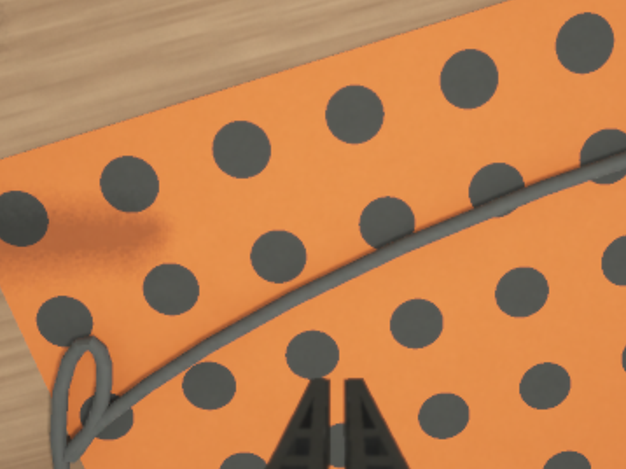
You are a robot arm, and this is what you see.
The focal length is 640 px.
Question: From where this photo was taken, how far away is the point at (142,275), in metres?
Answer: 0.278 m

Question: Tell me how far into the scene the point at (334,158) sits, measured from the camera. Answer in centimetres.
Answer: 26.4 cm

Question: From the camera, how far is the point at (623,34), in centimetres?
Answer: 25.0 cm

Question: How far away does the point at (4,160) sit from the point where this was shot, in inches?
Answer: 10.3 in

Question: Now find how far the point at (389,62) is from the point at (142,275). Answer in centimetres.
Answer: 13.7 cm

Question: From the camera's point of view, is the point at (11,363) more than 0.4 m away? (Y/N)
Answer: N

